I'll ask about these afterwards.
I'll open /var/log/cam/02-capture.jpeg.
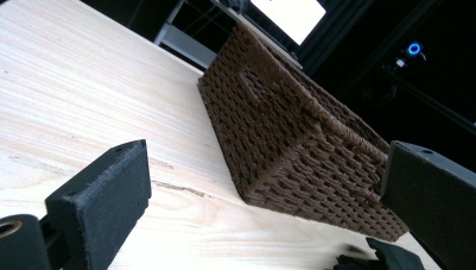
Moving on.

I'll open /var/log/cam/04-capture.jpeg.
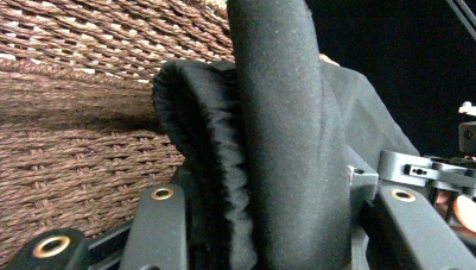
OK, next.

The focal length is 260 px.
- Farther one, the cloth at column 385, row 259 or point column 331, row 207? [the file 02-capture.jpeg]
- Point column 331, row 207.
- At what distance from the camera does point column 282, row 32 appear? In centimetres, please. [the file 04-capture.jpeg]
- 5.8 cm or so.
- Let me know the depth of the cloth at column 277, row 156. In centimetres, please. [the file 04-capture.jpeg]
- 6.3 cm from the camera.
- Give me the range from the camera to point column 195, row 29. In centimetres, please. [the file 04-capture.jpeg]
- About 20.0 cm from the camera.
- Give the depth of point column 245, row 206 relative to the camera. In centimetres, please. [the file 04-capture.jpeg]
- It's roughly 6.8 cm from the lens.
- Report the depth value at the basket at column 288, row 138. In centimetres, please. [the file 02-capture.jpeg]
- It's about 24.2 cm away.
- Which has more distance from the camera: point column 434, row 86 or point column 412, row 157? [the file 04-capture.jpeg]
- Point column 434, row 86 is farther.
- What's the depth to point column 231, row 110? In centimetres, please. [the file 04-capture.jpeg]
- About 7.3 cm.
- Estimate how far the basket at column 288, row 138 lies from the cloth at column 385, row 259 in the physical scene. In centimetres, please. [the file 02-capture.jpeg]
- Estimated: 17.4 cm.
